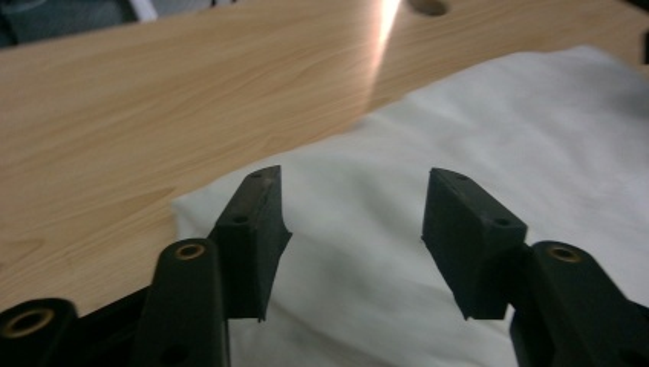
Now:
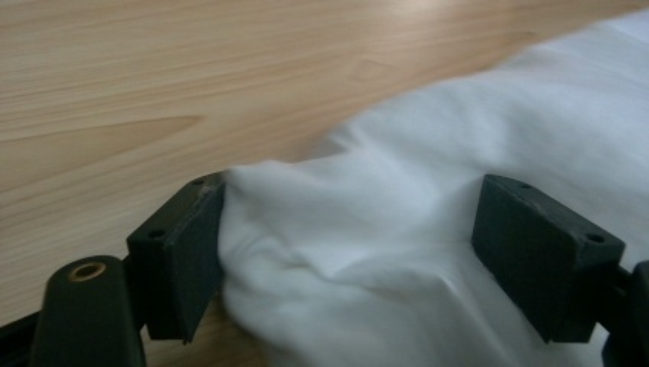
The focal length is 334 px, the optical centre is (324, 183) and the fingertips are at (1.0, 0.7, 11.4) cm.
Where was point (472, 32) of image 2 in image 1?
[346, 105]
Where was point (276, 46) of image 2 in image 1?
[217, 139]
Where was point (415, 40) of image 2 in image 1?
[306, 118]
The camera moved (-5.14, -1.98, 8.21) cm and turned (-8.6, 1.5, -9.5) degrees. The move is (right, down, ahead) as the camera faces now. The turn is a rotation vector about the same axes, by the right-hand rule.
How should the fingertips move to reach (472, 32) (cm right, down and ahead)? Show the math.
In image 1: (346, 105)
Lens distortion: small
With the camera's turn undone = (346, 105) rotated by (8.6, -1.5, 9.5) degrees = (355, 55)
Parallax in x = 355 - 472 = -117 px
Pixels from centre = 355 - 324 = 31 px
Depth = (focal length · move right - pixels from centre · move ahead) / parallax = (334 · (-5.14) - 31 · 8.21) / (-117) = (-1716.76 - 254.51) / (-117) = -1971.27 / (-117) = 16.8 cm
Right of the camera = (x - centre x) · depth / focal length = (472 - 324) · 16.8 / 334 = 7.4 cm
Down from the camera = (y - centre y) · depth / focal length = (32 - 183) · 16.8 / 334 = -7.6 cm
From the fingertips = (right, down, depth) - fingertips = (7.4, -7.6, 16.8) - (1.0, 0.7, 11.4) = (6.4, -8.3, 5.4) cm
Between the fingers? no
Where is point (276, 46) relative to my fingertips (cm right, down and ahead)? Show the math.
In image 1: (217, 139)
Lens distortion: small
With the camera's turn undone = (217, 139) rotated by (8.6, -1.5, 9.5) degrees = (217, 67)
Parallax in x = 217 - 276 = -59 px
Pixels from centre = 217 - 324 = -107 px
Depth = (focal length · move right - pixels from centre · move ahead) / parallax = (334 · (-5.14) - (-107) · 8.21) / (-59) = (-1716.76 - (-878.47)) / (-59) = -838.29 / (-59) = 14.2 cm
Right of the camera = (x - centre x) · depth / focal length = (276 - 324) · 14.2 / 334 = -2.0 cm
Down from the camera = (y - centre y) · depth / focal length = (46 - 183) · 14.2 / 334 = -5.8 cm
From the fingertips = (right, down, depth) - fingertips = (-2.0, -5.8, 14.2) - (1.0, 0.7, 11.4) = (-3.0, -6.5, 2.8) cm
Between the fingers? no
